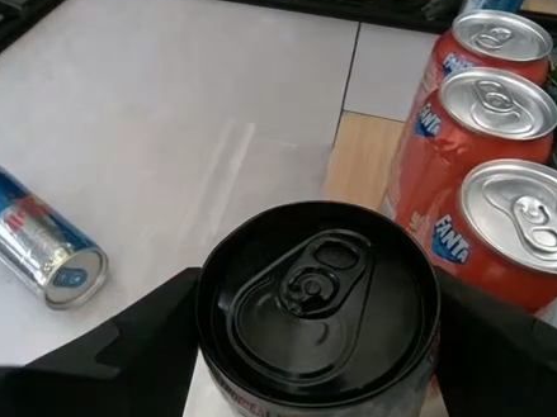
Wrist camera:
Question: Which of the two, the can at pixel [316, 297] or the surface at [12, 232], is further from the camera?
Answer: The surface at [12, 232]

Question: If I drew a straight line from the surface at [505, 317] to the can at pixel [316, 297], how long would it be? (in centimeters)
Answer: 3.6 centimeters

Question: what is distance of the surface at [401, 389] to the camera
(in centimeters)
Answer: 7.8 centimeters

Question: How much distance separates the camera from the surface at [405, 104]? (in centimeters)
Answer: 46.9 centimeters

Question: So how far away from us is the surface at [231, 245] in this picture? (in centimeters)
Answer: 9.9 centimeters

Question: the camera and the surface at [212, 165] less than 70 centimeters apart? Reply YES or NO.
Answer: YES

